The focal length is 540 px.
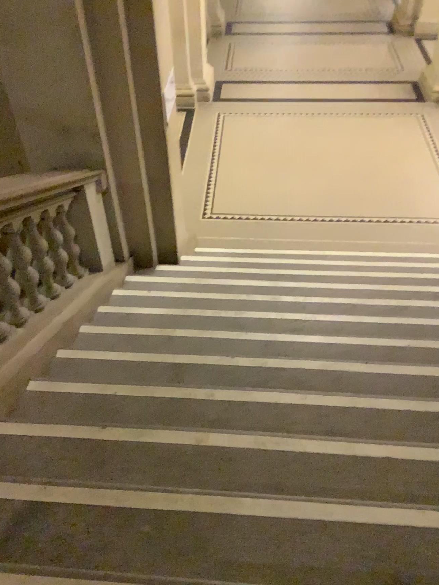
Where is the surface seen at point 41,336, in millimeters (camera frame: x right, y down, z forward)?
(-879, 215, 2645)

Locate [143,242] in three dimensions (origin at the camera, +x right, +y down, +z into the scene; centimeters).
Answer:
(-61, -40, 426)

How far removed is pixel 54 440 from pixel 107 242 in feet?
6.77

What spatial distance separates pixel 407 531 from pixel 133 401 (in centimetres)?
121

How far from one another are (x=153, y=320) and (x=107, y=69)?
5.19 feet

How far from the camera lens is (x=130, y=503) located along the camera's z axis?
1666mm

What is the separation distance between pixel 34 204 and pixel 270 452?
67.6 inches

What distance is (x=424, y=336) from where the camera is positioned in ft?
10.1

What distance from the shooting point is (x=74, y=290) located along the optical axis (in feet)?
10.8

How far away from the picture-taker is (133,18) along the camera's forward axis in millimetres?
3170

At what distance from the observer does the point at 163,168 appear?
3.99m

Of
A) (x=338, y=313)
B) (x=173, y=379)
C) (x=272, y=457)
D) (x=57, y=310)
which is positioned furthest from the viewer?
(x=338, y=313)

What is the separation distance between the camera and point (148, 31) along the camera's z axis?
10.7 feet

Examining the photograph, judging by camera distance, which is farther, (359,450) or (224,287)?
(224,287)

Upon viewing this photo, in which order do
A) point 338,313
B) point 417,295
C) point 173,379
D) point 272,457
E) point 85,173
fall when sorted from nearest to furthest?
1. point 272,457
2. point 173,379
3. point 85,173
4. point 338,313
5. point 417,295

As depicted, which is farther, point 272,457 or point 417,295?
point 417,295

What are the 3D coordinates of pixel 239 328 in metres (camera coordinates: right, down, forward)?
(0.12, 0.21, 3.20)

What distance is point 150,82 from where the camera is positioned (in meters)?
3.49

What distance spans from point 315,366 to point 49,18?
7.75 ft

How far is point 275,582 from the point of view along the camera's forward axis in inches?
55.3

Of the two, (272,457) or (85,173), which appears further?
(85,173)

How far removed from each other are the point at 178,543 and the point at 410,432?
105 centimetres

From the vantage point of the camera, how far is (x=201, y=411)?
227 centimetres
